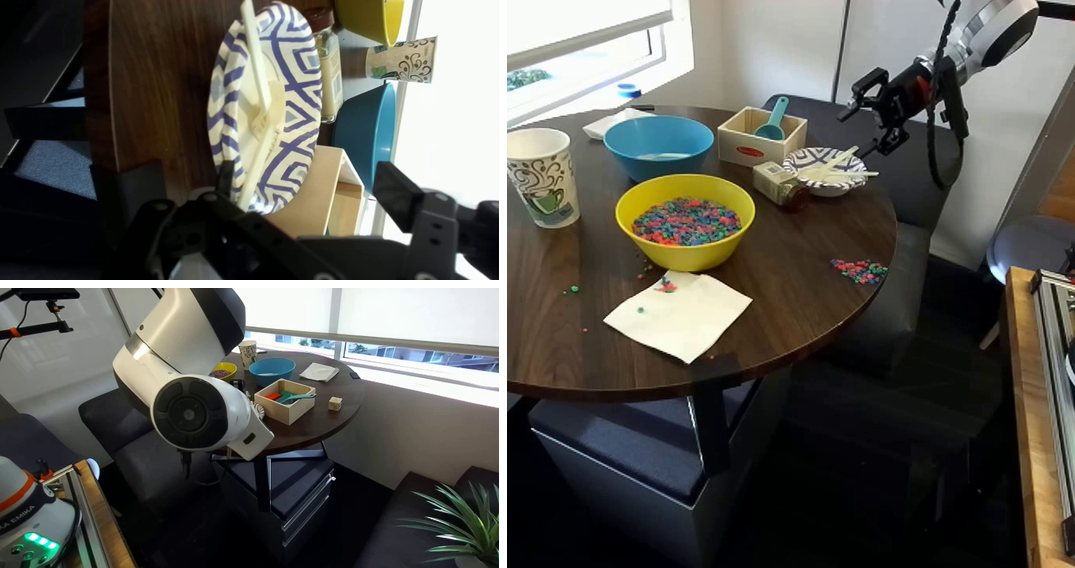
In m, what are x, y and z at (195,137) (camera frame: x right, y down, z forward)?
(-0.037, -0.002, 0.189)

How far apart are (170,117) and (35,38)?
77.5 centimetres

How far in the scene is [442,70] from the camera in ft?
3.555

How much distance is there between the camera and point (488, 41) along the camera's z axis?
1.032 m

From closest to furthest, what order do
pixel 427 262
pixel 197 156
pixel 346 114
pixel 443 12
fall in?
pixel 427 262 < pixel 197 156 < pixel 346 114 < pixel 443 12

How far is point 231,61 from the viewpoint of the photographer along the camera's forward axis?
146 millimetres

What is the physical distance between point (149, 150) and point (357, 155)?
0.301 metres

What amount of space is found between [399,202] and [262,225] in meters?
0.078

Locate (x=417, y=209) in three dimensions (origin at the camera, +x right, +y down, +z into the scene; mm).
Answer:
(68, 28, 118)

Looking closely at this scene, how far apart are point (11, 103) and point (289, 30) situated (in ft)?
2.049

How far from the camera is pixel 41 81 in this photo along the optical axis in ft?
1.806

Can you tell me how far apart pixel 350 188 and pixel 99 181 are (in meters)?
0.293

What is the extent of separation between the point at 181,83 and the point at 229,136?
0.051 m

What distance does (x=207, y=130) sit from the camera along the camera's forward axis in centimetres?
19.7

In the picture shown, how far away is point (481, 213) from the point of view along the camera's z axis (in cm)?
11.2

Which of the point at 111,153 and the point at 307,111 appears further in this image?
the point at 307,111

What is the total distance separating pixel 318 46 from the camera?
0.247m

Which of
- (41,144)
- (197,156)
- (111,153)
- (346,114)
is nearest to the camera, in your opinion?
(111,153)

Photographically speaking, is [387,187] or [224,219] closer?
[224,219]

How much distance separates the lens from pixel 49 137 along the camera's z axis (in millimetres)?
429

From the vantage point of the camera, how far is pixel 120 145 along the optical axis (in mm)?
144

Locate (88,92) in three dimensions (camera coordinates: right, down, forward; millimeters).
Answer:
(-82, -25, 145)
